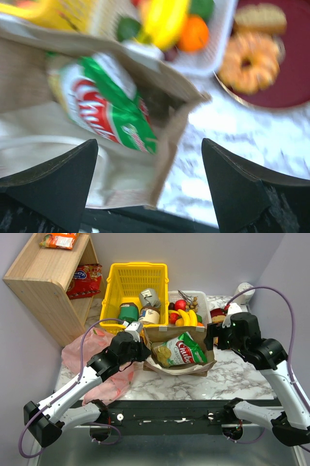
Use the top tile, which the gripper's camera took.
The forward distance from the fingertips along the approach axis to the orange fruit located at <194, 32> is 30.0 cm.
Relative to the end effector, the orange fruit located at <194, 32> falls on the right.
